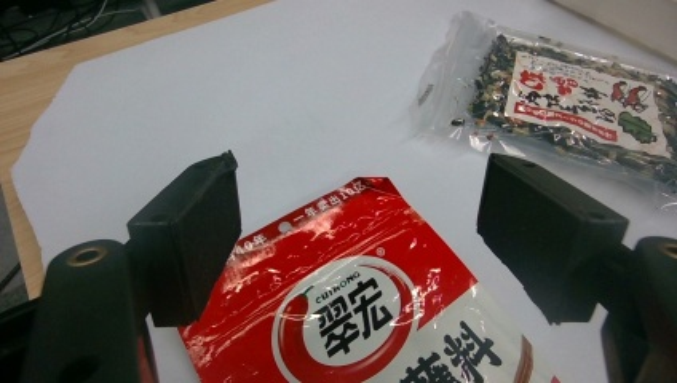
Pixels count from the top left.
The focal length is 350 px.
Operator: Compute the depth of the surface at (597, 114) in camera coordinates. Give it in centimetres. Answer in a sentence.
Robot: Its depth is about 27.8 cm.
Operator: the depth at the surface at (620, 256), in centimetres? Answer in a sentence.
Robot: It's about 7.2 cm away.
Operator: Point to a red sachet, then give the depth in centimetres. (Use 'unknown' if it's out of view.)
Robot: (352, 311), 19.2 cm
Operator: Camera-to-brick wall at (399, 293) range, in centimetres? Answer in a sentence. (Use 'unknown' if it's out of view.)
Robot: unknown
